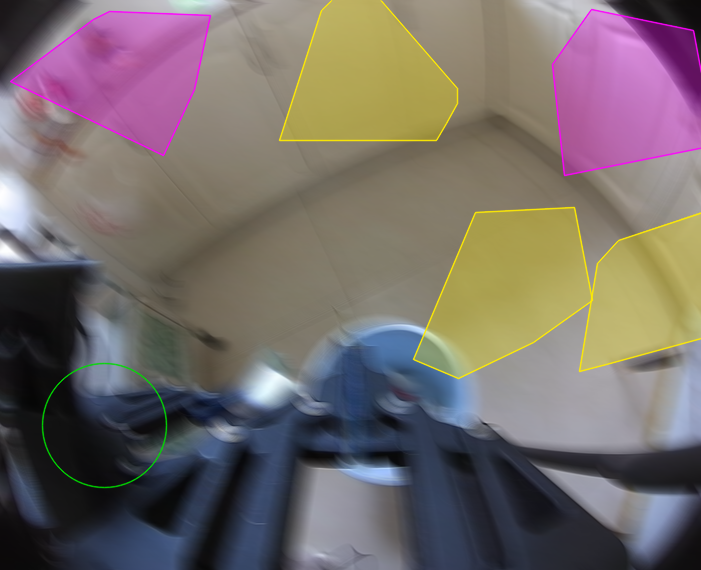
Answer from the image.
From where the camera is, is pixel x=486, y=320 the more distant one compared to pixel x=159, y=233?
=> nope
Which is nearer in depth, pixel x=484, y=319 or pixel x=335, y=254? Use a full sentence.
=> Comparing how far pixel x=484, y=319 and pixel x=335, y=254 are from the camera, the nearer is pixel x=484, y=319.
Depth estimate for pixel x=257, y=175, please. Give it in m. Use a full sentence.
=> Pixel x=257, y=175 has a depth from the camera of 0.841 m.
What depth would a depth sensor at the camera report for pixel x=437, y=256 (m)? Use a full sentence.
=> From where the picture was taken, pixel x=437, y=256 is about 0.745 m away.
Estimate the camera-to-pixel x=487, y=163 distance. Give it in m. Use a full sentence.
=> In this image, the depth of pixel x=487, y=163 is roughly 0.866 m.
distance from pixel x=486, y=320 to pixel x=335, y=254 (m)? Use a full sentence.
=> The direct distance between pixel x=486, y=320 and pixel x=335, y=254 works out to 0.490 m.
